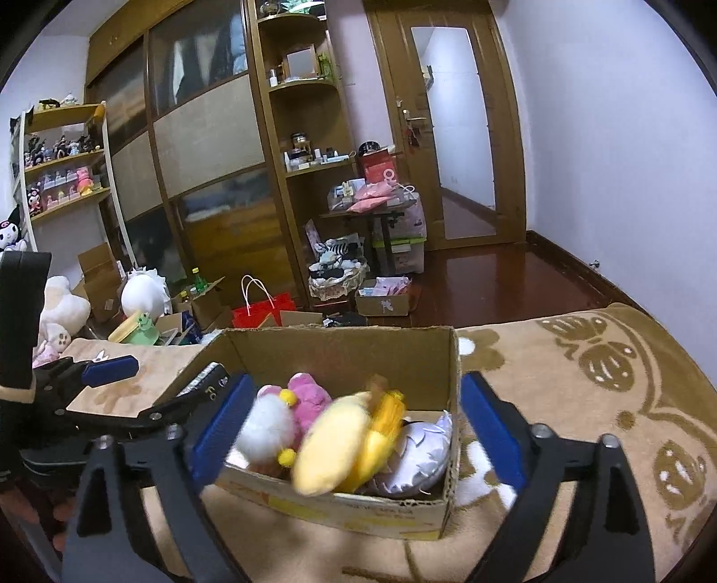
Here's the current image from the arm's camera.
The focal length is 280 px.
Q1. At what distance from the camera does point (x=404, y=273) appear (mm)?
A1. Approx. 1530 mm

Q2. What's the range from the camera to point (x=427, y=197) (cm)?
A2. Approx. 169.2 cm

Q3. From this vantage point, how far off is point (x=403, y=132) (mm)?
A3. Approx. 1500 mm

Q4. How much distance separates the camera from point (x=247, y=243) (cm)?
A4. Approx. 137.6 cm

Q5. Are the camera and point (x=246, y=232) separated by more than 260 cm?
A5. No

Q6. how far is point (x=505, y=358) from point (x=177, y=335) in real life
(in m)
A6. Approx. 1.045 m

